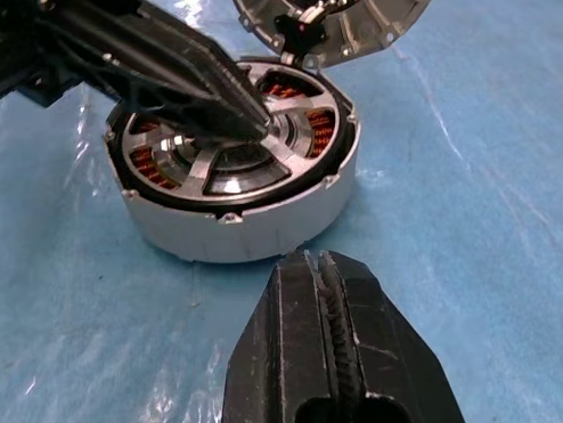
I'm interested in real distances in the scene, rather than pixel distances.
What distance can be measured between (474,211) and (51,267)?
163 millimetres

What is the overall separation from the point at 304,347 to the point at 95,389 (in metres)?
0.10

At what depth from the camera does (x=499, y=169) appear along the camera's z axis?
0.19 m

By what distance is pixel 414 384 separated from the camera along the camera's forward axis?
0.06 metres

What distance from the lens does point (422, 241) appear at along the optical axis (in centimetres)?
16.8

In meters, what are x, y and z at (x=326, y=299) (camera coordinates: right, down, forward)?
(0.008, 0.016, 0.079)

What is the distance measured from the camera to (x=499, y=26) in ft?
0.91

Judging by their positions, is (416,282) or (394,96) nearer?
(416,282)

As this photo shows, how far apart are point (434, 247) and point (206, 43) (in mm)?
106

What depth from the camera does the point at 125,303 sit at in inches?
5.97

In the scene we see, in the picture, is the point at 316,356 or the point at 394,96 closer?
the point at 316,356

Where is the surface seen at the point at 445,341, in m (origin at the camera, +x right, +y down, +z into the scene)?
(0.051, 0.041, 0.142)

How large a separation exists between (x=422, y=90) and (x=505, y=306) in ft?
0.41

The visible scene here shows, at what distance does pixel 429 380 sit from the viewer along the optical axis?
0.209 feet

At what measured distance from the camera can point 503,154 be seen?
0.658ft

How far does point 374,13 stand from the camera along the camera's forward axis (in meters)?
0.17

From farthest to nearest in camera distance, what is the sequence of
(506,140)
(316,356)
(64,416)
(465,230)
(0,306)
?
(506,140) > (465,230) > (0,306) > (64,416) > (316,356)

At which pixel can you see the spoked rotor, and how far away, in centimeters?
[227,160], 14.8 centimeters
